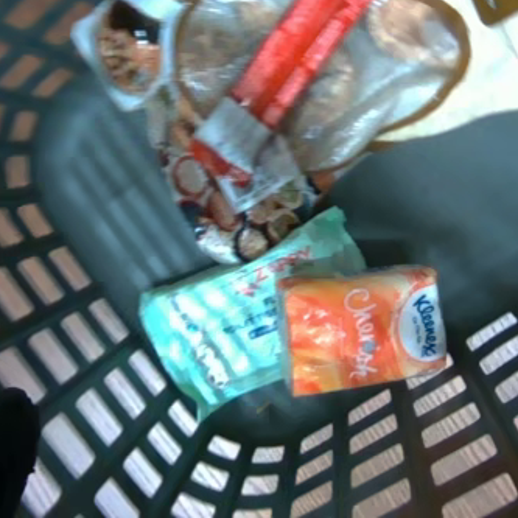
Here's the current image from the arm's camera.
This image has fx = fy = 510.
(1) From the camera's view, which way should the teal wipes pack at column 209, row 315 be slid if it is meant to get closer to the orange packet at column 364, row 330 sideways: right or left?
Solution: right
(2) After a quarter turn counterclockwise, is the orange packet at column 364, row 330 above or below the teal wipes pack at column 209, row 315?
Solution: above
